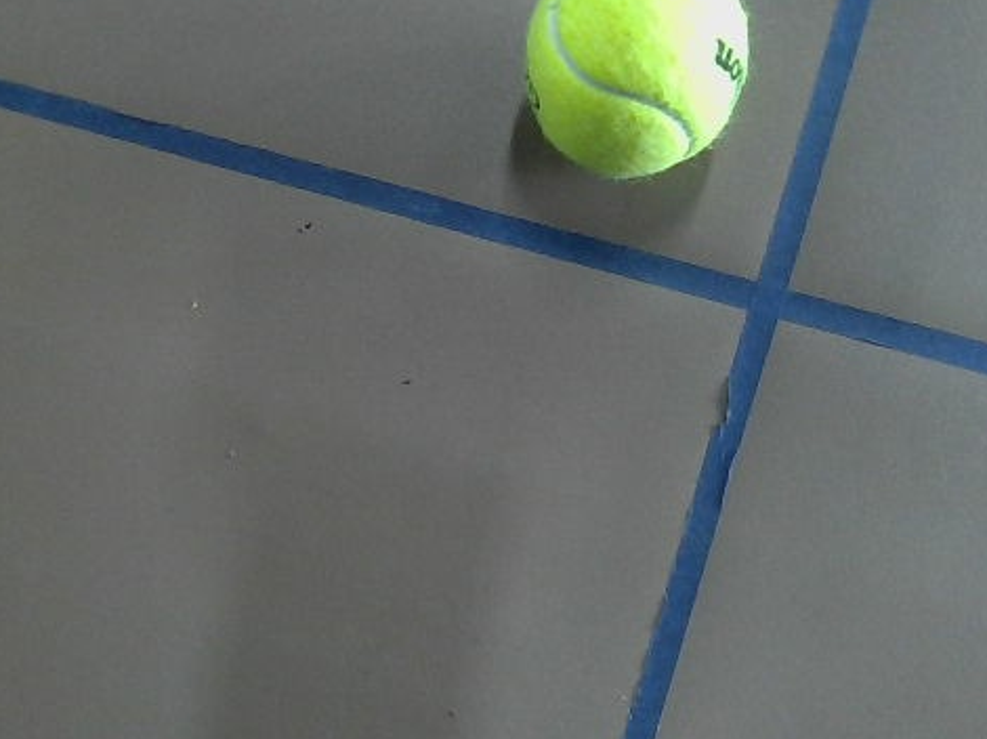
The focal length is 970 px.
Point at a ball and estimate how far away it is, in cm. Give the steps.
Position in the image: (639, 28)
Edges: (528, 56), (748, 56)
Size in the image = 748 - 528 = 220 px
Actual size ≈ 6.3 cm
Depth = focal length × actual size / size in the image = 970 × 6.3 / 220 = 27.8 cm
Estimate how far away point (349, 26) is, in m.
0.340
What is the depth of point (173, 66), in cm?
34.6
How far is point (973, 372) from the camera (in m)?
0.319
